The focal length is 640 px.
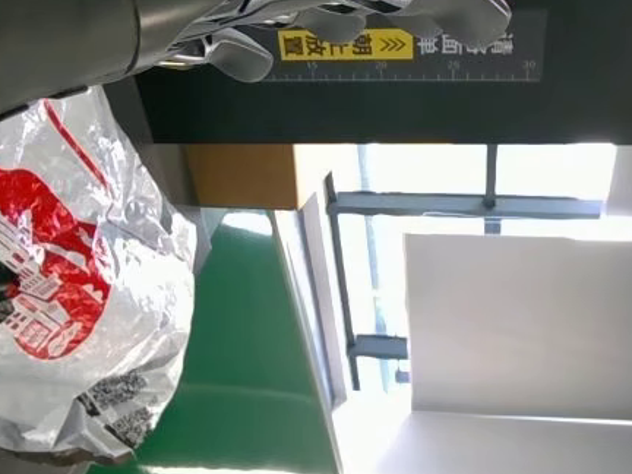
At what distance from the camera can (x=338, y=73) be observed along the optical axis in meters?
0.424

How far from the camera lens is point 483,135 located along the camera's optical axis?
422mm

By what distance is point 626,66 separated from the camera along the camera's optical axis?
377 millimetres

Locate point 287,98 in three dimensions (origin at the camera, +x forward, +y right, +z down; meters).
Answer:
(0.443, -0.020, -0.098)

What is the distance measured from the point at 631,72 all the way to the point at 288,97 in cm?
22.4

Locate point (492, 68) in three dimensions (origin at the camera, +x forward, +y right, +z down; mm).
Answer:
(397, 113, -109)

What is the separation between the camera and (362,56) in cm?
41.4

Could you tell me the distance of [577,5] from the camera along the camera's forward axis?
36.6 cm

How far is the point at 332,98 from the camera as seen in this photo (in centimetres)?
43.5

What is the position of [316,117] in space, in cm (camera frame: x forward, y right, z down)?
(44.5, 0.1, -8.5)

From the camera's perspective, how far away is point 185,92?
46.1 cm

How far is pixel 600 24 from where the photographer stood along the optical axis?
0.368 meters

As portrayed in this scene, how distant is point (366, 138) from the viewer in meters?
0.444
